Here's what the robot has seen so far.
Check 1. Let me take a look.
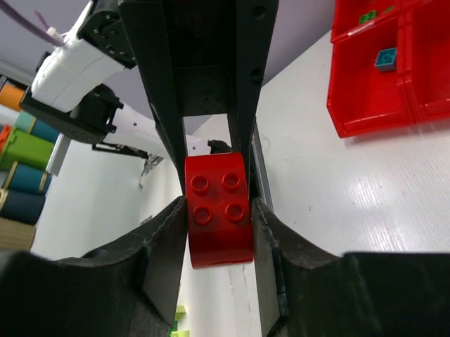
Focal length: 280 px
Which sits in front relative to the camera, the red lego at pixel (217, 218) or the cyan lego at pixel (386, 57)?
the red lego

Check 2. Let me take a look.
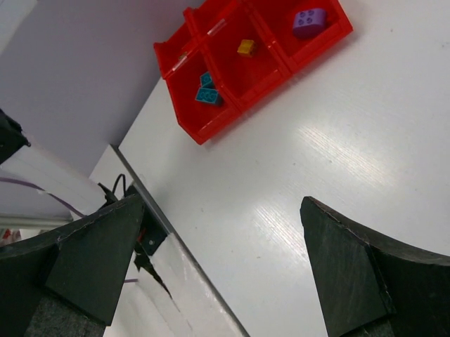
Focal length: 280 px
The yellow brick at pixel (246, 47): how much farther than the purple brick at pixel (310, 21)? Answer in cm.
10.0 centimeters

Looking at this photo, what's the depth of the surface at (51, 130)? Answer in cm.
73.1 centimeters

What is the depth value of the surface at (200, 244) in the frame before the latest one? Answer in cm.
13.4 centimeters

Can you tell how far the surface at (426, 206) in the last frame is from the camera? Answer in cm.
37.0 centimeters

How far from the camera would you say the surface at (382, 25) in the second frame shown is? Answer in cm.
45.8 centimeters

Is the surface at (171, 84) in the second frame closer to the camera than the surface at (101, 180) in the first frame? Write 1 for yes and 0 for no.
1

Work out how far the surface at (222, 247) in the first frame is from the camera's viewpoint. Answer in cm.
13.4 centimeters

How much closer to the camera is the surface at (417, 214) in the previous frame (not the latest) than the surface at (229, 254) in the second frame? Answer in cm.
14.4 centimeters

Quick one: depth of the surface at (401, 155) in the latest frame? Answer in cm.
40.1 centimeters

